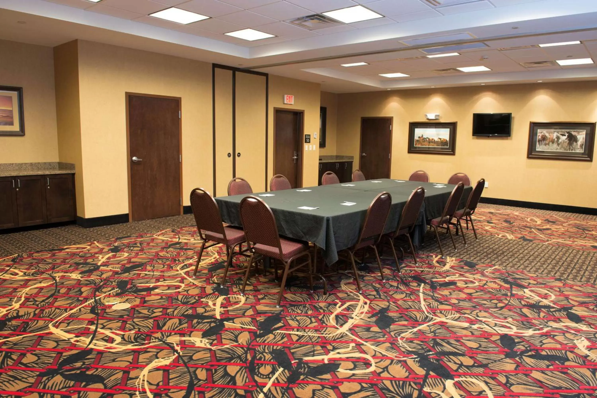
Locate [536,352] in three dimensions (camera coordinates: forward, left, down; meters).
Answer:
(3.03, -1.73, 1.12)

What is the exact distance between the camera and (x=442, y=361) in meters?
2.85

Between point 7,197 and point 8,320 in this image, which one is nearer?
point 8,320

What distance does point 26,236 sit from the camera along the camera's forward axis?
6.04 m

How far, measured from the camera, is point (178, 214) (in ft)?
25.6

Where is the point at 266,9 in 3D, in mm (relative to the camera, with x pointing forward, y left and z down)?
(5176, 394, -2374)

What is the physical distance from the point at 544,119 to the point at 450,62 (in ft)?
10.6

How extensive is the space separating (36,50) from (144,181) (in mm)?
2615

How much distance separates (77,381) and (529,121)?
1020cm

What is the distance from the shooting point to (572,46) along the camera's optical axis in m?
6.35

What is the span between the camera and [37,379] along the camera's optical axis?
2541 mm

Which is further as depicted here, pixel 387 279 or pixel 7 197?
pixel 7 197

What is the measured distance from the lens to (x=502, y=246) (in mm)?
6051

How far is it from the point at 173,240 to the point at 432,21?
4651 mm

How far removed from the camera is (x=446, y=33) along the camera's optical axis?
18.1 feet

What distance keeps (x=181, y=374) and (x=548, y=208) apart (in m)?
9.62

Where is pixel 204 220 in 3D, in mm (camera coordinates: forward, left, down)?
(4133, 936, 213)

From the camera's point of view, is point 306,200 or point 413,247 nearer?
point 306,200

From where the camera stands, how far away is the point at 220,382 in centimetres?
255

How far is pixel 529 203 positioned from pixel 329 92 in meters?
6.21

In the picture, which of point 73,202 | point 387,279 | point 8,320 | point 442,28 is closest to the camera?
point 8,320

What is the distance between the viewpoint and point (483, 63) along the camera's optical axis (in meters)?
8.04

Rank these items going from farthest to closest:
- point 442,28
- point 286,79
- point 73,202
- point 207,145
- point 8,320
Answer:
point 286,79 → point 207,145 → point 73,202 → point 442,28 → point 8,320
